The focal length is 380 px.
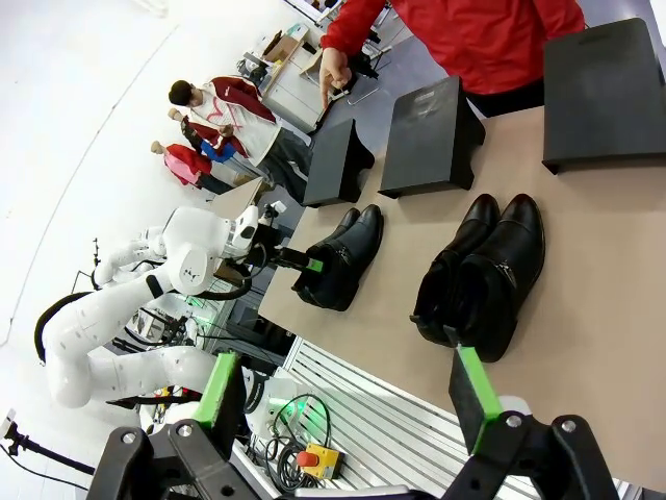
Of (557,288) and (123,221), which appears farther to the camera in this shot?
(123,221)

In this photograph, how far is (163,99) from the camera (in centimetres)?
438.9

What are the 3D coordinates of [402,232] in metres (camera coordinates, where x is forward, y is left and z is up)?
(0.810, -0.149, 0.054)

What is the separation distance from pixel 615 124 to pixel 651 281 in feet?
0.724

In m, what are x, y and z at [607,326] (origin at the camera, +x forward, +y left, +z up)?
(0.379, -0.341, -0.086)

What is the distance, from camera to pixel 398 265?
77.3 centimetres

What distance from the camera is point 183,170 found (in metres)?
4.339

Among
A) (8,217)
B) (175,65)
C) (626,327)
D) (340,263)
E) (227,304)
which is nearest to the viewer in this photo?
(626,327)

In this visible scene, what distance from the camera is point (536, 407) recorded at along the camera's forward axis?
1.338 feet

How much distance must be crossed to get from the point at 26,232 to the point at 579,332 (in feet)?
16.732

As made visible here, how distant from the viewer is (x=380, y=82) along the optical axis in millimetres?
3812

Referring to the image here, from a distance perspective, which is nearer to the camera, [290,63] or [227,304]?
[227,304]

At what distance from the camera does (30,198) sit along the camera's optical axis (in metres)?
3.518

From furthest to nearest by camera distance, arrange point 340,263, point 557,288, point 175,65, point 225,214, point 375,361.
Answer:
point 175,65, point 225,214, point 340,263, point 375,361, point 557,288

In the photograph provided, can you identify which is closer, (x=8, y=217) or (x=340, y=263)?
(x=340, y=263)

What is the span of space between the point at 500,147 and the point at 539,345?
0.411m

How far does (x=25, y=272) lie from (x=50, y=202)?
91.0cm

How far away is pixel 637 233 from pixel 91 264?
16.141 feet

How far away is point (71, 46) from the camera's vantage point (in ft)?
11.753

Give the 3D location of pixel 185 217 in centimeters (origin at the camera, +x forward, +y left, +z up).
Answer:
(71.2, 29.5, 8.1)

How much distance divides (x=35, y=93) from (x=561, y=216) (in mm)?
5504

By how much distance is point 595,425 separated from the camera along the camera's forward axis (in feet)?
1.092

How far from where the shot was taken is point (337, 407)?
0.909 meters
